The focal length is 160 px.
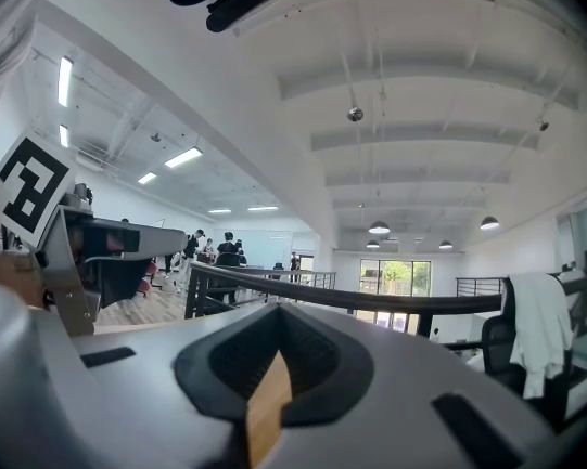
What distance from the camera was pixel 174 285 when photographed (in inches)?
150.77

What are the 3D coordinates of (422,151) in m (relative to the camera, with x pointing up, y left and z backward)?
(1.773, -2.880, -2.880)

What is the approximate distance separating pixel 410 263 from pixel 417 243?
2.588 feet

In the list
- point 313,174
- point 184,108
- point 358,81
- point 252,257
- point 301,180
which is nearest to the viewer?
point 184,108

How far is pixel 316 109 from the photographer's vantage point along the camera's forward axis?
2.455 metres

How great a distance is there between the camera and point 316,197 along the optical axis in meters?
3.906

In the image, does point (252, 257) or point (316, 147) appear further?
point (252, 257)

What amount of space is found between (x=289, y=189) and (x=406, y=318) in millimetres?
6235

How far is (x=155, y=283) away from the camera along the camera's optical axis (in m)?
3.431

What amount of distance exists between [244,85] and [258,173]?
1.081 meters

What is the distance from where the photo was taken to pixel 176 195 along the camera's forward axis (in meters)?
5.068

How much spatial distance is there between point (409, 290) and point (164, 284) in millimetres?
7892

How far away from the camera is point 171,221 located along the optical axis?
5.156 meters

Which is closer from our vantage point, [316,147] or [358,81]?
[358,81]

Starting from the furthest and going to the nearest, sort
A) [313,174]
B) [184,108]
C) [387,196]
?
[387,196] > [313,174] > [184,108]

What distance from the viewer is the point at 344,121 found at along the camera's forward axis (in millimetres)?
2674

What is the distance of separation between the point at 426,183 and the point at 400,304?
15.115 ft

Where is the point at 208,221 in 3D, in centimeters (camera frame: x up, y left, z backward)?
(51.8, 350.2, -624.9)

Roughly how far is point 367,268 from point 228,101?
6.044m

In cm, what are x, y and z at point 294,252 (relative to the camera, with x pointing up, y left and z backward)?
(-61.2, -4.0, -541.3)

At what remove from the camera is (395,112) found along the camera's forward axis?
223.1 centimetres

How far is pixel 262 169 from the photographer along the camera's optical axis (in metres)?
1.880

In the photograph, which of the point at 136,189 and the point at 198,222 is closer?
the point at 136,189
